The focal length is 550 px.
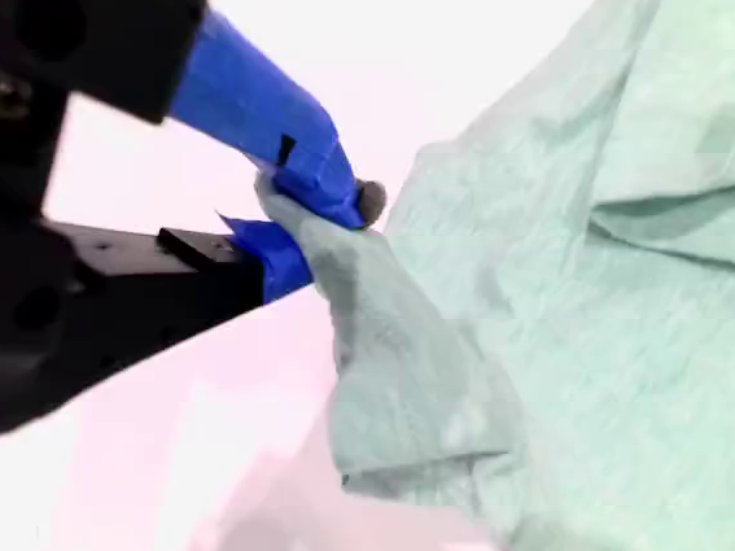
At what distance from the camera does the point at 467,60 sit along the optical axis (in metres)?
0.179

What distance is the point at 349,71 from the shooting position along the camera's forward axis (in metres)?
0.217

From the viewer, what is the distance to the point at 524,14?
0.553 feet

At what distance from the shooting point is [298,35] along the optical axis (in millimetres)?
244

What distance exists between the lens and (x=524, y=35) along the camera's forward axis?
16.7 centimetres

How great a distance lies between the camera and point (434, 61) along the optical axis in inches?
7.42

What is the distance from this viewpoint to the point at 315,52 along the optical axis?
233mm
